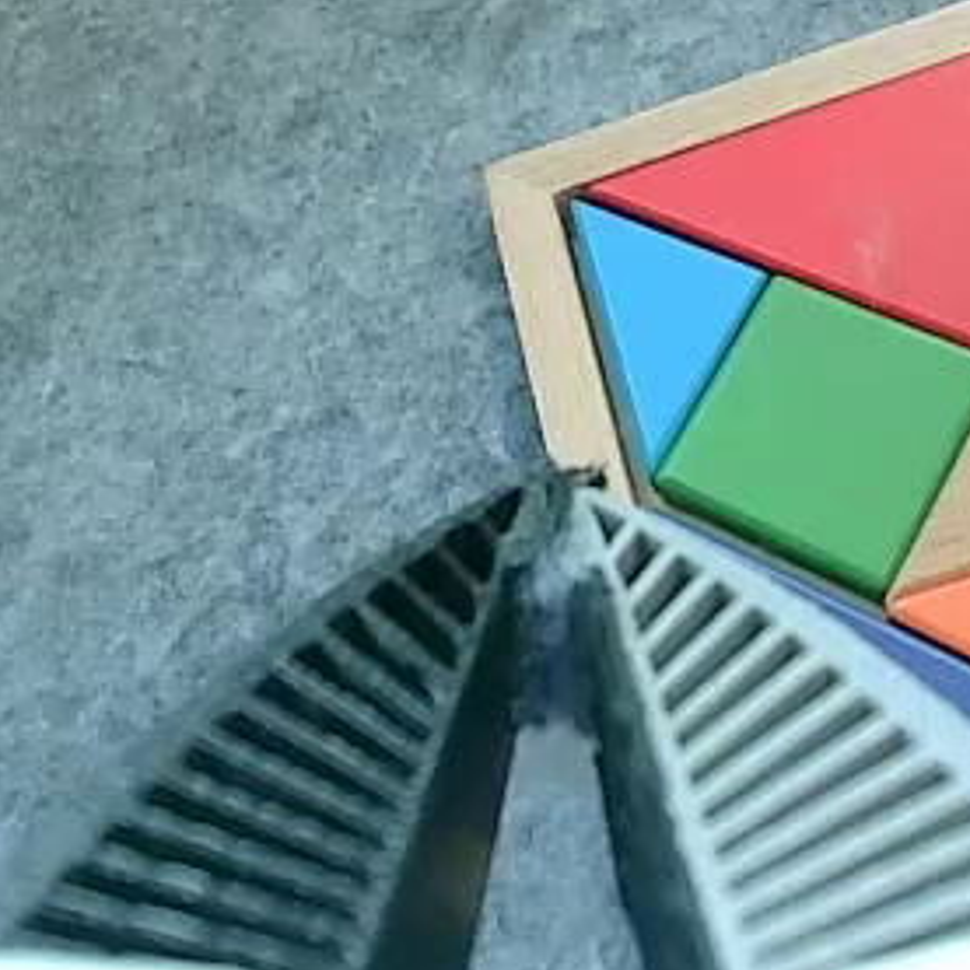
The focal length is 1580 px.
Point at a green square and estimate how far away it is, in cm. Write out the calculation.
Location: (835, 432)
Edge pixels: (763, 544), (874, 317)
Apparent size = sqrt((874 - 763)^2 + (544 - 317)^2) = 253 px
Physical size ≈ 3.5 cm
Depth = focal length * physical size / apparent size = 1580 * 3.5 / 253 = 21.9 cm
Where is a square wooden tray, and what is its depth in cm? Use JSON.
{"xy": [866, 61], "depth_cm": 24.0}
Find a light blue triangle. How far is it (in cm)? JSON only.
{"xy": [667, 327], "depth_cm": 22.5}
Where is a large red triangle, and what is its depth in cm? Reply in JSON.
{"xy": [922, 173], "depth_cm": 22.7}
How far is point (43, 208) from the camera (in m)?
0.27
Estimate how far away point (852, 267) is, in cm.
22.2
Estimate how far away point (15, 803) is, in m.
0.22
